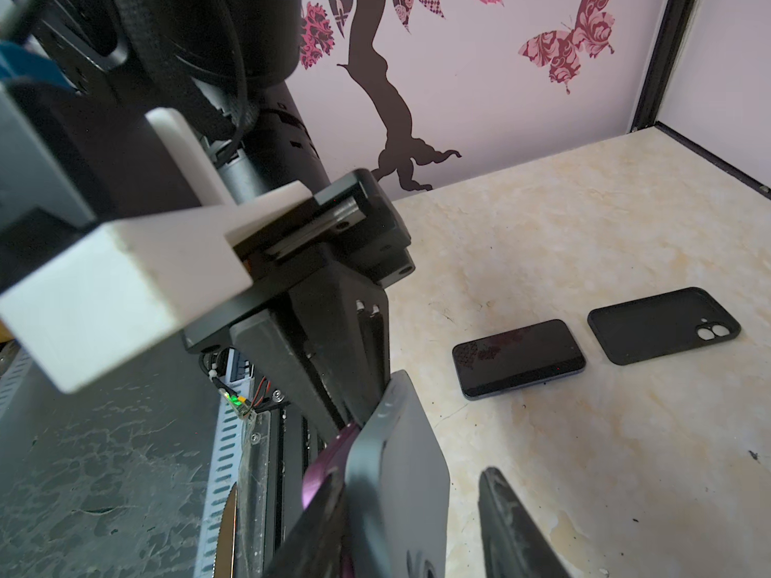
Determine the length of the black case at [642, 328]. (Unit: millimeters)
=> 156 mm.
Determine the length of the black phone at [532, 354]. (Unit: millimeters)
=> 148 mm.
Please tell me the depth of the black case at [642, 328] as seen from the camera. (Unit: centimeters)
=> 42.1 cm.
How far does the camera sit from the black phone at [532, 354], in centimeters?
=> 42.0 cm.
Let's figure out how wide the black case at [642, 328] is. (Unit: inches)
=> 2.9 in.
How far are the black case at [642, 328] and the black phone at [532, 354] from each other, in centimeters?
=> 13.8 cm.
